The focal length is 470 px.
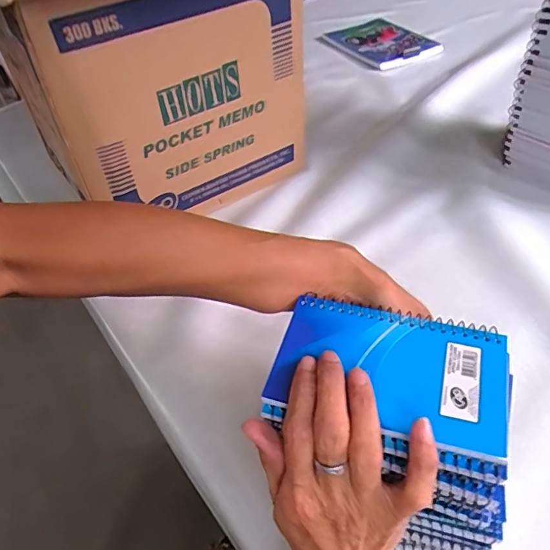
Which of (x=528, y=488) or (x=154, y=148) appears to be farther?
(x=154, y=148)

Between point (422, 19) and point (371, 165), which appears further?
point (422, 19)

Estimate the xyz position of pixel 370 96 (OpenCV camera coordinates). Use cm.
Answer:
(16.9, -31.7, 84.4)

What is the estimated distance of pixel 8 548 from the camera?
4.055 feet

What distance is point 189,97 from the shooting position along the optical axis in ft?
1.708

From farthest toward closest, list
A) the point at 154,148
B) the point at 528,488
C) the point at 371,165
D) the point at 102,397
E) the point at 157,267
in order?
the point at 102,397 > the point at 371,165 > the point at 154,148 > the point at 528,488 > the point at 157,267

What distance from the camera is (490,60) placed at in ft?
2.951

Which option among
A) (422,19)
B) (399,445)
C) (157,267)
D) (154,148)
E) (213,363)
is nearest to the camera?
(399,445)

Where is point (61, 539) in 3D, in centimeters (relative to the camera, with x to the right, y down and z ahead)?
(-57.7, 71.7, 126.3)

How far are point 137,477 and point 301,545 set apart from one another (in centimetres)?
121.3

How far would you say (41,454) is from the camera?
130.3cm

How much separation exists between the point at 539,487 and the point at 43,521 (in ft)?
4.359

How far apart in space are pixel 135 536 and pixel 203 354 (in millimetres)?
1072

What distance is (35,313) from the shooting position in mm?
1247

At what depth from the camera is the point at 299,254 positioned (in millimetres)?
323

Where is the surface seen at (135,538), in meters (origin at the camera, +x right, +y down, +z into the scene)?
(-0.382, 0.721, 1.278)

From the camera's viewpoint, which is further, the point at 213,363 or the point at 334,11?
the point at 334,11

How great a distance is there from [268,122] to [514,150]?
33.6 centimetres

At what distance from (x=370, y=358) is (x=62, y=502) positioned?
4.357ft

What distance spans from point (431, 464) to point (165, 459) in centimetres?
126.5

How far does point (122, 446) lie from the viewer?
134.7cm

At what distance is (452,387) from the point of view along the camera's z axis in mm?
264

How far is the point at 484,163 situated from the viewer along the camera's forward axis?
673 millimetres
